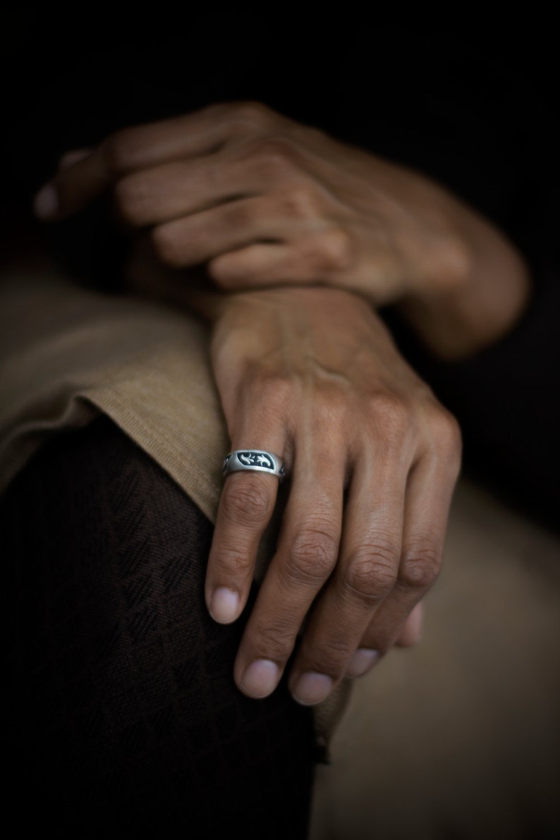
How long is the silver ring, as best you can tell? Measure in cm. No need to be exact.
Probably 2 cm.
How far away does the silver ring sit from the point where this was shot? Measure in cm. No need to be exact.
I'd estimate 26 cm.
